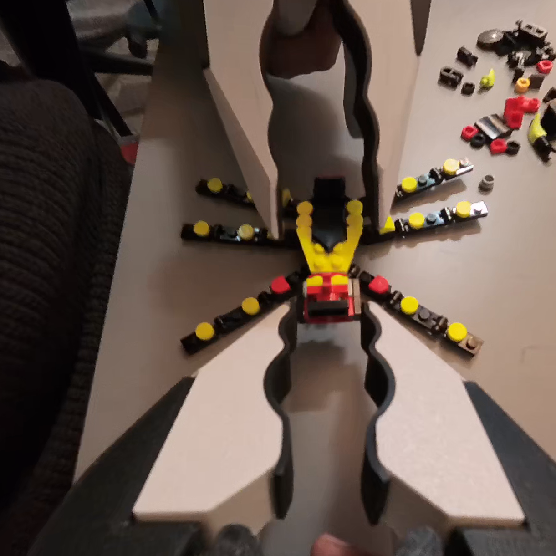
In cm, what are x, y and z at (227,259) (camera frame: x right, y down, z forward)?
(-2.4, -0.7, 20.4)

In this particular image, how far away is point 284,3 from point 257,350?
16.2 cm

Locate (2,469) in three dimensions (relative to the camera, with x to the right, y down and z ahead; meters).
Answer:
(-0.113, 0.082, 0.159)

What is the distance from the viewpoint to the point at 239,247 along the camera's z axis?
20.7 cm

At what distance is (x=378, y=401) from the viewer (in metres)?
0.100

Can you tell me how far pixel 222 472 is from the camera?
6.7 cm

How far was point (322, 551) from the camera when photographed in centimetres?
10.3

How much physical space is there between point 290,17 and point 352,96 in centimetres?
4.3

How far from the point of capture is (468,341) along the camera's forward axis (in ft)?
0.491

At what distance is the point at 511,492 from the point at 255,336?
2.98 inches

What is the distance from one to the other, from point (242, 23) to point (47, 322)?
142 mm

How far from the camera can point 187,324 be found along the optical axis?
18.8 cm

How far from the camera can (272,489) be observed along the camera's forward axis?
2.57 inches

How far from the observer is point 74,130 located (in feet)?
0.755

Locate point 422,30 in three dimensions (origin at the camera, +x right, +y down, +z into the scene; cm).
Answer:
(5.7, -9.2, 15.1)

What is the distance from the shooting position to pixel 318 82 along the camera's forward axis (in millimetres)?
267
